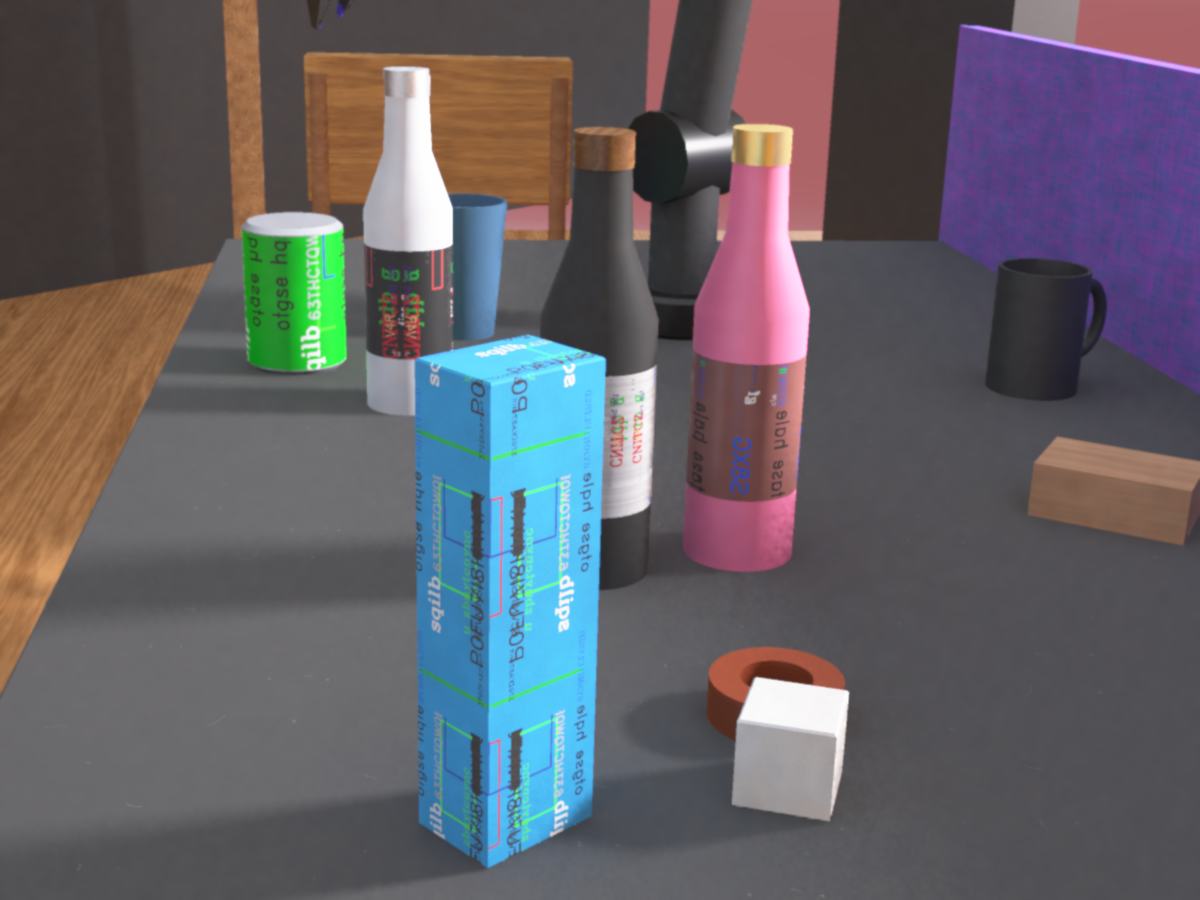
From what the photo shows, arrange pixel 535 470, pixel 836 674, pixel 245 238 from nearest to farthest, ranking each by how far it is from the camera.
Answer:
pixel 535 470 → pixel 836 674 → pixel 245 238

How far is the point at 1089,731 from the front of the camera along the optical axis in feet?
2.24

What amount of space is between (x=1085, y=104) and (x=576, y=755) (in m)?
0.99

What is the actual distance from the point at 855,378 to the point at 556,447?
2.289 feet

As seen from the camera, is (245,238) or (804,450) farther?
(245,238)

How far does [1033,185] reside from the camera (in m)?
1.49

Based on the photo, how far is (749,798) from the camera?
0.61 m

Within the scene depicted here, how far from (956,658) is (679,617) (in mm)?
136

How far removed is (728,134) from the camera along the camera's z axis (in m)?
1.27

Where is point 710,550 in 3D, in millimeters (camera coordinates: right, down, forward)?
(59, 54, 841)

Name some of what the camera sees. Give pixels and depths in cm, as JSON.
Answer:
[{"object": "mug", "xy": [1042, 327], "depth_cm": 114.2}, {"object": "bottle", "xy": [406, 249], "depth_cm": 104.5}]

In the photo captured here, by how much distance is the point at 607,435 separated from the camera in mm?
783

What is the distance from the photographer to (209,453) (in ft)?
3.27

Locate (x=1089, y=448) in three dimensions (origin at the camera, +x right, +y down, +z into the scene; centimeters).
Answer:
(29.7, -0.1, 95.0)

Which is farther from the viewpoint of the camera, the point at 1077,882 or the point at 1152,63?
the point at 1152,63

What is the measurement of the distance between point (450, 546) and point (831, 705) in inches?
6.82

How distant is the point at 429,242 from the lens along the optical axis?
104.8cm

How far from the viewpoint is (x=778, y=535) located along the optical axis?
840 mm
